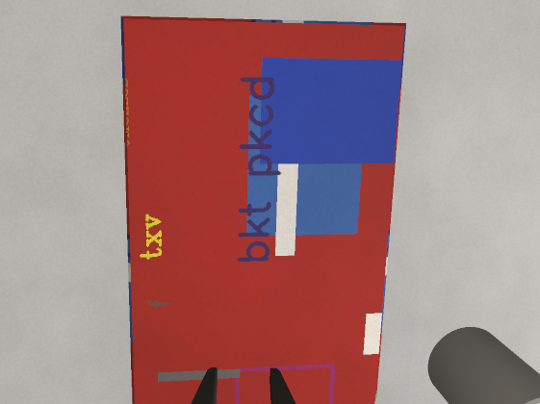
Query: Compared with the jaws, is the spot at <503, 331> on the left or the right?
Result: I'm going with right.
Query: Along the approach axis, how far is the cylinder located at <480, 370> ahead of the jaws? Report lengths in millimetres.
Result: 21 mm or so.
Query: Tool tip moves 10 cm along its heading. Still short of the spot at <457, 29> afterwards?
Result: No.
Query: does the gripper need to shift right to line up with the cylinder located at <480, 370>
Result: Yes.
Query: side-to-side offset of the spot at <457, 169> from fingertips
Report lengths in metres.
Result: Just about 0.072 m right.
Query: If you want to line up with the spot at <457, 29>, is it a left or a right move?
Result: Pretty sure it's right.
